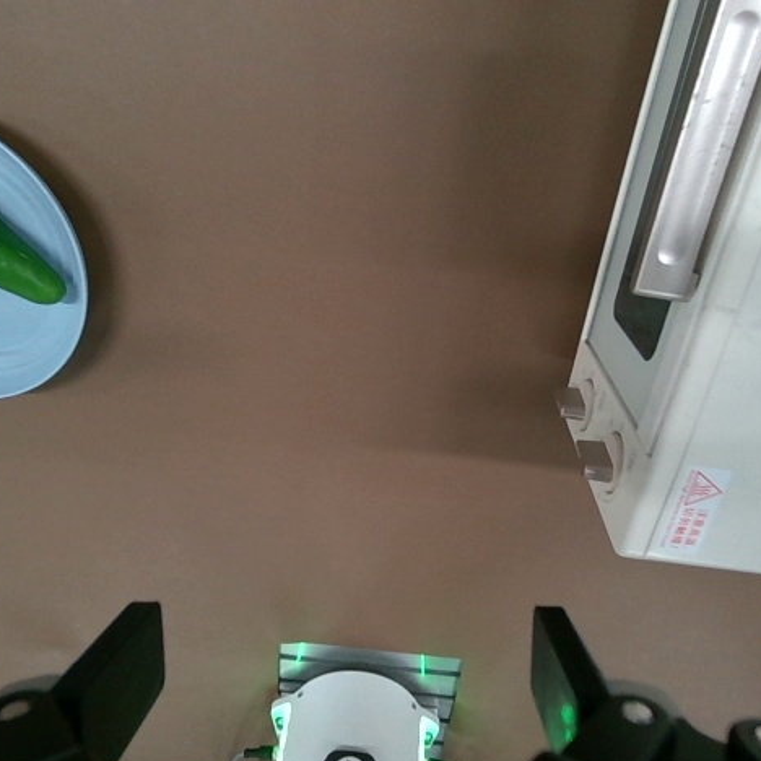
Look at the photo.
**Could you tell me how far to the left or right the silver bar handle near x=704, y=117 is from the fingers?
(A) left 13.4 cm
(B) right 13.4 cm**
B

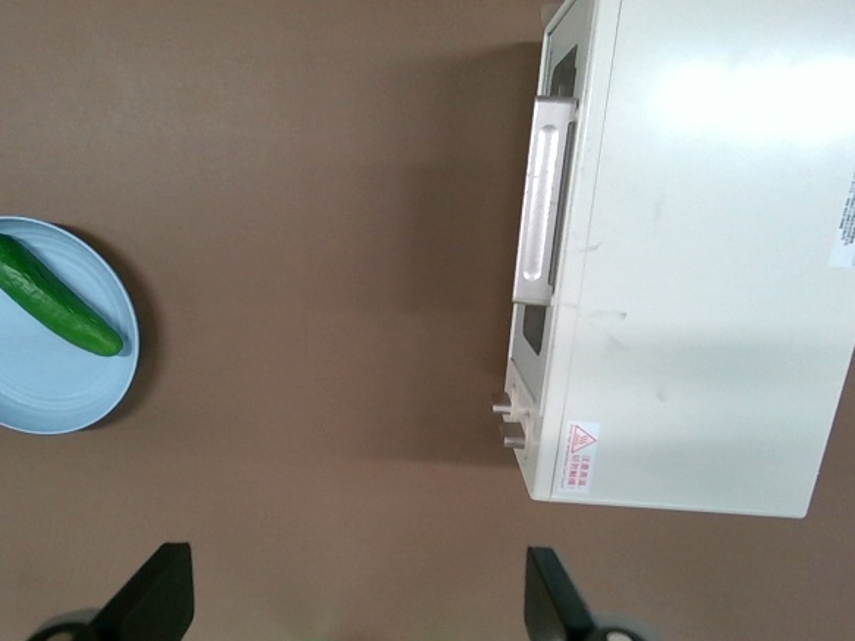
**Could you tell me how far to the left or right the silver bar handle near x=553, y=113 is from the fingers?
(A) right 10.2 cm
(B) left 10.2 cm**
A

